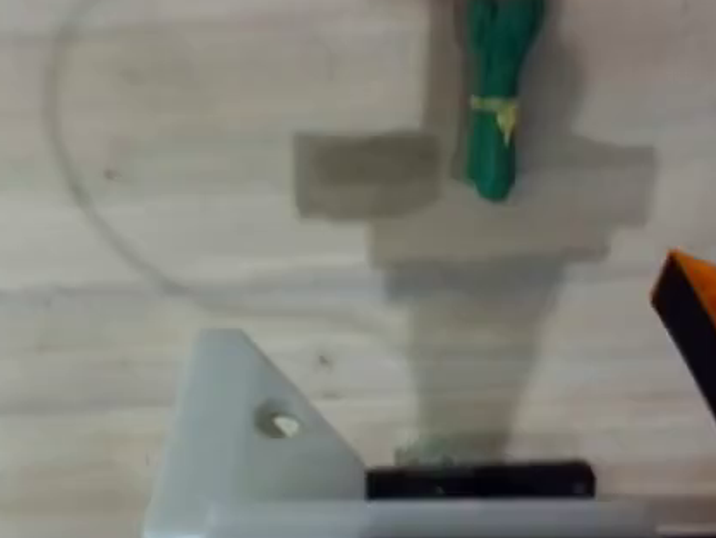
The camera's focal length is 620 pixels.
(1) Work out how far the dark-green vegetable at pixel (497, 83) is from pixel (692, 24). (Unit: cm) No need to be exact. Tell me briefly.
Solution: The 3D distance between the dark-green vegetable at pixel (497, 83) and pixel (692, 24) comes to 10 centimeters.
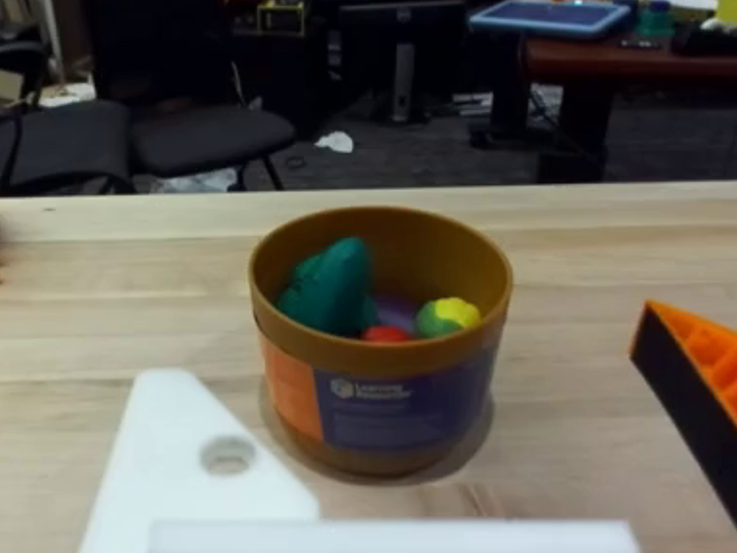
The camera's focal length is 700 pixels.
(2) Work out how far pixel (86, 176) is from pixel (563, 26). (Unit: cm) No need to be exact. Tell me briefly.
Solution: The 3D distance between pixel (86, 176) and pixel (563, 26) comes to 109 centimeters.
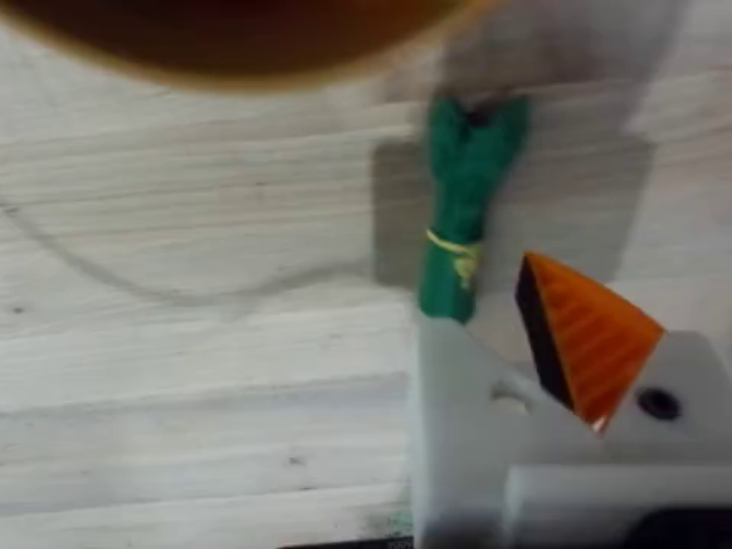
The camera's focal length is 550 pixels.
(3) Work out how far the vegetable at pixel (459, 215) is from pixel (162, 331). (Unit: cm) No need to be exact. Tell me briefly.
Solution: The 3D distance between the vegetable at pixel (459, 215) and pixel (162, 331) comes to 14 centimeters.
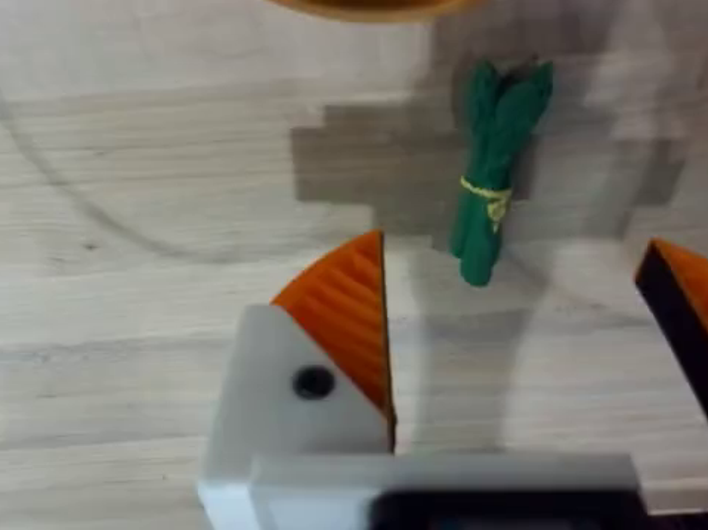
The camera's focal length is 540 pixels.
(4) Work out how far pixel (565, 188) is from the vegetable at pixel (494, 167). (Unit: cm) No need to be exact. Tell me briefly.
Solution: The 3D distance between pixel (565, 188) and the vegetable at pixel (494, 167) comes to 5 centimeters.
